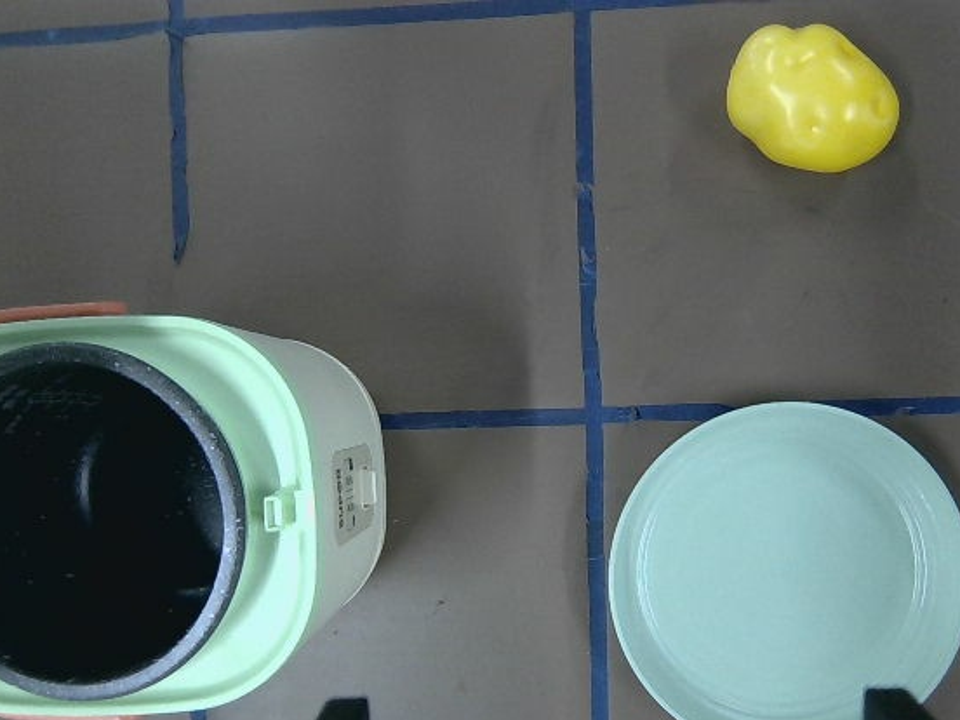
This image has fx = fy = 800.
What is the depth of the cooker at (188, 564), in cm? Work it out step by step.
Real span ≈ 15.9 cm
Endpoints: (188, 319), (188, 710)
Span in pixels = 710 − 319 = 391 px
Depth = focal length × real span ÷ span in pixels = 800 × 15.9 ÷ 391 = 32.5 cm
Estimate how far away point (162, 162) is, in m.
0.49
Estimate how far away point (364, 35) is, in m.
0.48
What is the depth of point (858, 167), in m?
0.47
